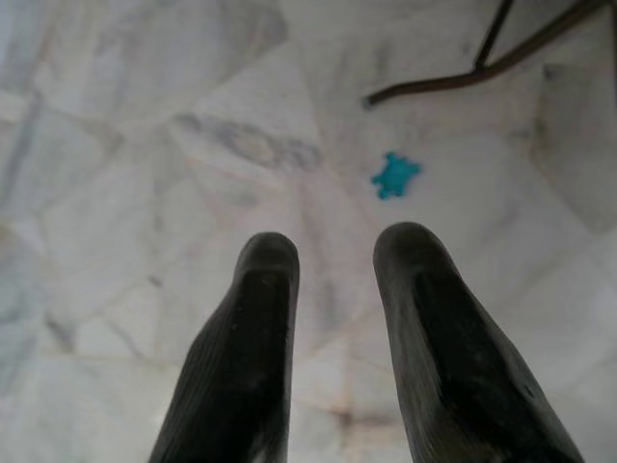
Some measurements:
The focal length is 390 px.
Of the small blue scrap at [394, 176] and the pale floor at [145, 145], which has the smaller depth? the small blue scrap
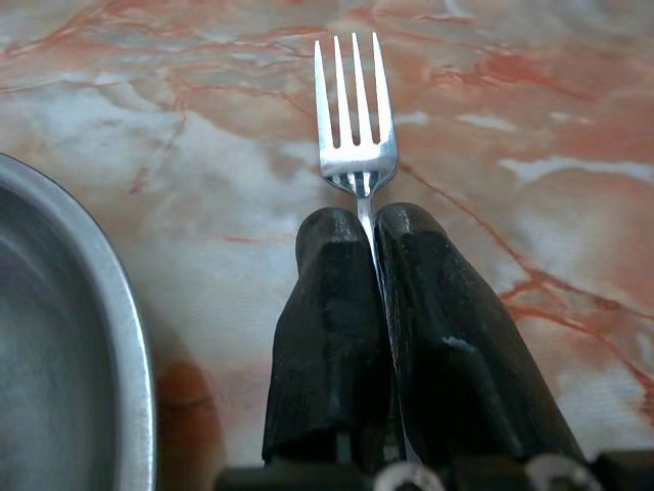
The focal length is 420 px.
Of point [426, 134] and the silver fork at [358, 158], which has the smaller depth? the silver fork at [358, 158]
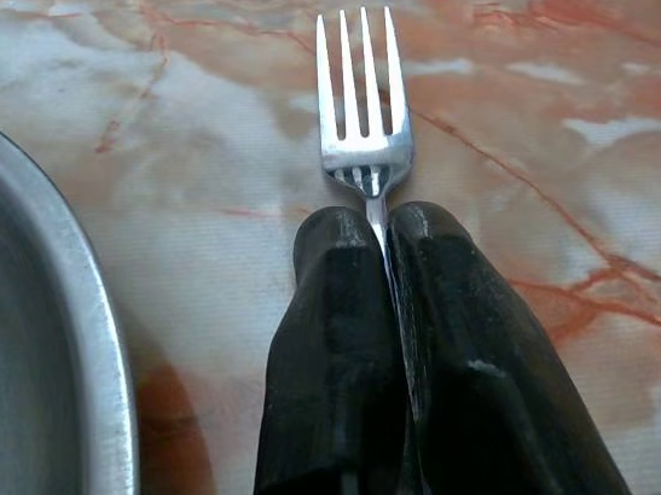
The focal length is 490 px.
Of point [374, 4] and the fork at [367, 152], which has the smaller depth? the fork at [367, 152]
